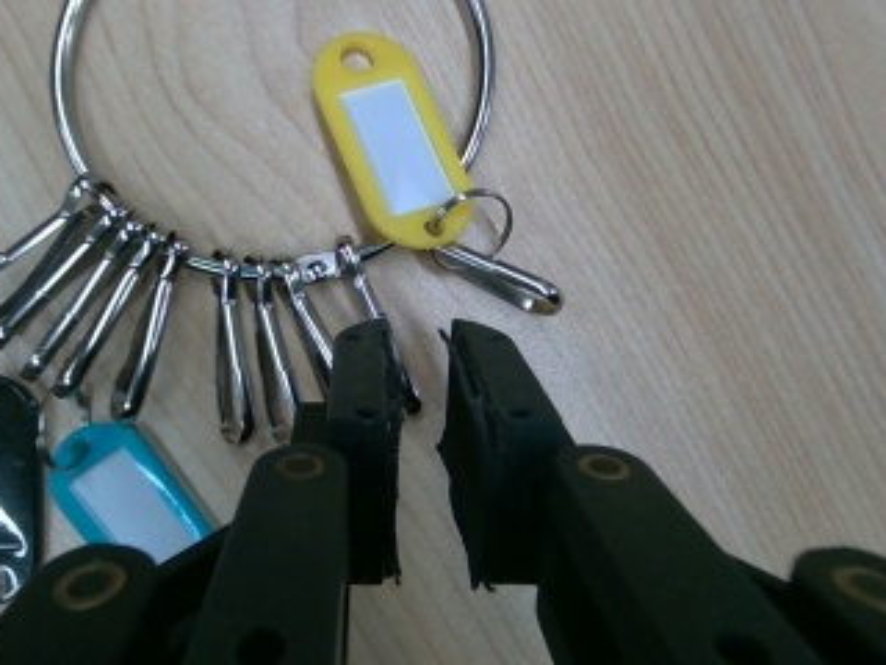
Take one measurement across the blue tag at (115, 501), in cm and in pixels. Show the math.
True span ≈ 2.2 cm
Endpoints: (78, 530), (171, 460)
Span in the image = √((171 - 78)² + (530 - 460)²) = 116 px
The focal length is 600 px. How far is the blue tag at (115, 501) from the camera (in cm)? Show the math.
Depth = focal length · true span / span in the image = 600 · 2.2 / 116 = 11.4 cm
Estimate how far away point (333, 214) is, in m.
0.124
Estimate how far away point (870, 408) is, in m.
0.128
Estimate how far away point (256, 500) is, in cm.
6.3
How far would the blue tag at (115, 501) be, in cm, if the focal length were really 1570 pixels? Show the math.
Depth = focal length · true span / span in the image = 1570 · 2.2 / 116 = 29.8 cm
